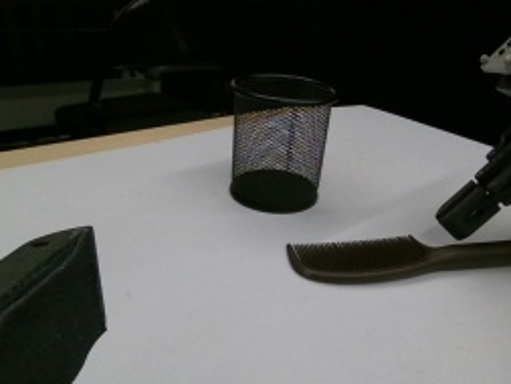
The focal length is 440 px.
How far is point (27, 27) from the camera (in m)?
1.62
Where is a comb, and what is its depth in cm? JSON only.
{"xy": [392, 257], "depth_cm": 33.0}
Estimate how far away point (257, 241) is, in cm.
34.4
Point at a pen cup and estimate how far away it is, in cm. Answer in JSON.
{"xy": [281, 104], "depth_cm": 33.0}
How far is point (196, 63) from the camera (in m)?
1.25
